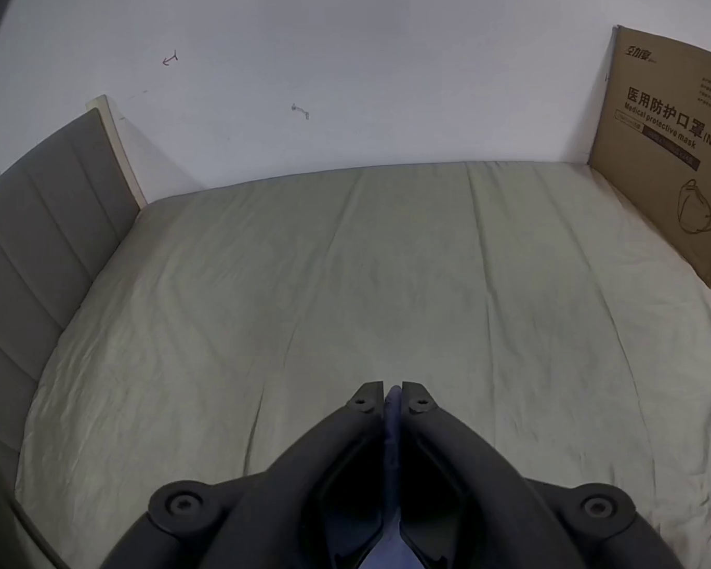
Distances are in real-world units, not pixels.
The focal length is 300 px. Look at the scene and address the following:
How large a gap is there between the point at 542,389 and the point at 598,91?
907 mm

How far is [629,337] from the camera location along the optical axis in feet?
1.04

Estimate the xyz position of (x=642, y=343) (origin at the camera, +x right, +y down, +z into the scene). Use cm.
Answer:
(43.8, 10.8, 30.4)

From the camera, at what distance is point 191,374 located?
14.91 inches

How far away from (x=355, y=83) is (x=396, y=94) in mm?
110

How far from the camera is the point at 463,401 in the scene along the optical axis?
31.7 centimetres

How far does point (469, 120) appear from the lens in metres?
0.68

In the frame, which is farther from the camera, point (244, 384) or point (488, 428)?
point (244, 384)

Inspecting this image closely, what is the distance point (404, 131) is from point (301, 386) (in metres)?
0.67

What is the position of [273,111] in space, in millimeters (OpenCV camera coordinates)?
(-225, -439, 664)

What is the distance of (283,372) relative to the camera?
0.37 meters

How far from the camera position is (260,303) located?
1.505ft

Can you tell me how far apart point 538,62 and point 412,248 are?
646 mm

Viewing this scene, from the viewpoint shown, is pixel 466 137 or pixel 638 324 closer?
pixel 638 324

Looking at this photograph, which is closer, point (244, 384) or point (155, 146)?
point (244, 384)

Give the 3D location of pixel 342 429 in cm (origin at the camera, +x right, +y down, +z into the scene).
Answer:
(-0.5, 4.3, 8.1)

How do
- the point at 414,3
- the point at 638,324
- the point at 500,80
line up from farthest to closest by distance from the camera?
the point at 500,80, the point at 414,3, the point at 638,324

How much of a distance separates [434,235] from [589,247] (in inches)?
12.71

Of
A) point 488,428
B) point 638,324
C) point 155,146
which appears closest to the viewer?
point 488,428

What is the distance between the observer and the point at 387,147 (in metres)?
0.74

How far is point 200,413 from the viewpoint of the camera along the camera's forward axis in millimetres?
338

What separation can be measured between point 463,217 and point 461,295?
21.0 cm

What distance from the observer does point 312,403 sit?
34.1 cm
